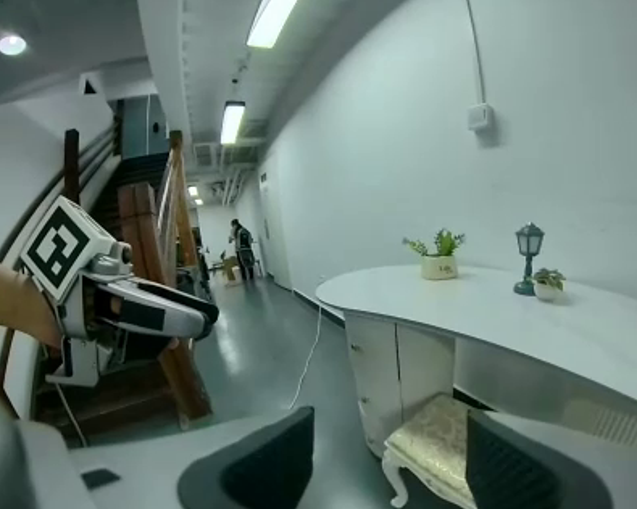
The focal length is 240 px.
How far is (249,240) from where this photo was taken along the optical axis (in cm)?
533.9

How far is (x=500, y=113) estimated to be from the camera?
0.682 meters

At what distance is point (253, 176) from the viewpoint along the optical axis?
4.939 metres

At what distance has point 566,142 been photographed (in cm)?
48.3

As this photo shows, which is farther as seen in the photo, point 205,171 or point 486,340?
point 205,171

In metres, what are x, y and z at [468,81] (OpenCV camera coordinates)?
(0.552, -0.742, 0.780)

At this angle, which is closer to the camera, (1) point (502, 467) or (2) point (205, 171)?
(1) point (502, 467)

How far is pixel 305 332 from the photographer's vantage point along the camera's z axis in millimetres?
2318

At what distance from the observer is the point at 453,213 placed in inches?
37.13

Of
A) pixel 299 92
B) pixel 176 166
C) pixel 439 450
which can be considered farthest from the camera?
pixel 176 166

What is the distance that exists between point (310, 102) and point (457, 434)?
2.604 meters

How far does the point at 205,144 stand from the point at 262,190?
120.7cm

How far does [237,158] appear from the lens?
4741mm

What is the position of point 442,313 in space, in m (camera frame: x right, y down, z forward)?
(0.276, 0.130, 0.485)

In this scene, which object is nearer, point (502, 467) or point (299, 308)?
point (502, 467)

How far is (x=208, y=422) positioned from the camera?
4.143ft

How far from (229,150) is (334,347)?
388.6cm

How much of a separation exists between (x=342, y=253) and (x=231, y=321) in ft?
6.065

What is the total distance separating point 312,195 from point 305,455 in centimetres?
239.9

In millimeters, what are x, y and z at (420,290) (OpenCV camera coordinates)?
(298, 105, 670)

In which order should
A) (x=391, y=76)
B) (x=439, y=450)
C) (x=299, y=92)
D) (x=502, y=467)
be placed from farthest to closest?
(x=299, y=92), (x=391, y=76), (x=439, y=450), (x=502, y=467)

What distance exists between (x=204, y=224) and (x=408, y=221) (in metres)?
4.930

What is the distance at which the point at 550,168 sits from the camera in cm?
54.5
